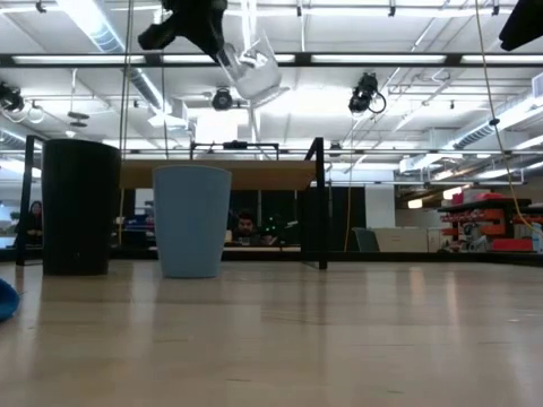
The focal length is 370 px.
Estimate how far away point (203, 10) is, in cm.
47.0
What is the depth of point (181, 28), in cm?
49.0
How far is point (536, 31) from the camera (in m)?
0.36
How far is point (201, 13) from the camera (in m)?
0.47
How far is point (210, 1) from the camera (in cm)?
46.6
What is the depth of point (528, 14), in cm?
34.2
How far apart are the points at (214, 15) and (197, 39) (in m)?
0.04
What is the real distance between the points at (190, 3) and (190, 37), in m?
0.04
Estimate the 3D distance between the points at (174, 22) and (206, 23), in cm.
5.0
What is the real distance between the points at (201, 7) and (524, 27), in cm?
35.4
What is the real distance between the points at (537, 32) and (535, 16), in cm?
2.7
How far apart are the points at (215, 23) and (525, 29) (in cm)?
35.9
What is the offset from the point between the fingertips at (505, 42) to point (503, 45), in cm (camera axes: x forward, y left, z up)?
0.6, -0.3, -0.1
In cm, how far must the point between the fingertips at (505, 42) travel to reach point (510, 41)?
0.9
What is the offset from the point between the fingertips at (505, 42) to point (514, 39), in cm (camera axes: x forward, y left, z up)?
0.2, -1.0, 0.4
